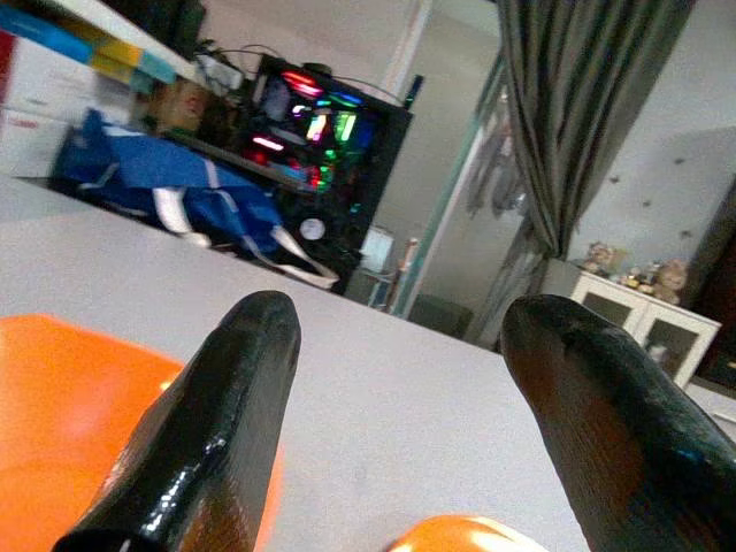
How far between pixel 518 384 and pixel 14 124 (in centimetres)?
87.8

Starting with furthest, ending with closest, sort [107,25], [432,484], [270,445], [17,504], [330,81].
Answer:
[330,81]
[107,25]
[432,484]
[17,504]
[270,445]

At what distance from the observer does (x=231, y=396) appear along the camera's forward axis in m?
0.062

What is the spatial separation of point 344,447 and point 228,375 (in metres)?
0.299

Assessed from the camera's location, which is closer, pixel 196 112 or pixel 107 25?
pixel 107 25

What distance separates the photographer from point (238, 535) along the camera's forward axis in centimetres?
6.4

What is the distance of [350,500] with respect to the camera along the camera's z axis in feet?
0.951

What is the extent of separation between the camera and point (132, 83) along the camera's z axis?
884 millimetres

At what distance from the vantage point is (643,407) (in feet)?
0.204

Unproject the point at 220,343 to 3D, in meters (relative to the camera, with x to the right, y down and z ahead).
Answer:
(-0.024, 0.011, 0.074)

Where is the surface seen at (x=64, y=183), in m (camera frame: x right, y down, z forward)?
(-0.535, -0.165, 0.809)

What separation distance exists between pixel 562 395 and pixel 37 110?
3.013 feet

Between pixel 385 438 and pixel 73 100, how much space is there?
817 millimetres

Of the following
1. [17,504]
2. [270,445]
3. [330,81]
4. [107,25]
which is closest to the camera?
[270,445]

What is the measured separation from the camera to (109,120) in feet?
2.628

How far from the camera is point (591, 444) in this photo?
2.80 inches

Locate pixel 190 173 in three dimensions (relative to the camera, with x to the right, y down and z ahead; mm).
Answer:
(-315, -182, 810)

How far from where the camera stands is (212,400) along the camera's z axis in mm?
61

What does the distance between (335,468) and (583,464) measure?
0.268m

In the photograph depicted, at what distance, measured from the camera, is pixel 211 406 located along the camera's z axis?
0.060 metres

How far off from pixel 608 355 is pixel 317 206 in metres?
0.949

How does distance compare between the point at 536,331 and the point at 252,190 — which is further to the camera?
the point at 252,190

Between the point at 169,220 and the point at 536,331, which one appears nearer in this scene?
the point at 536,331
